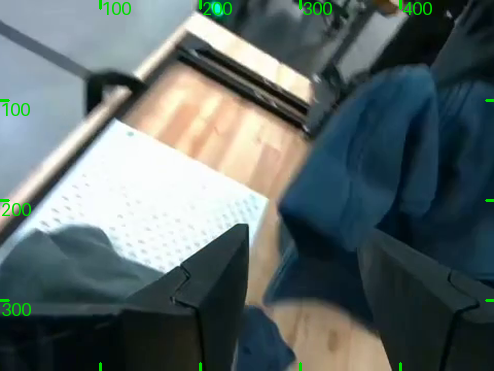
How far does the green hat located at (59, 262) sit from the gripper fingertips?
25.8 centimetres.
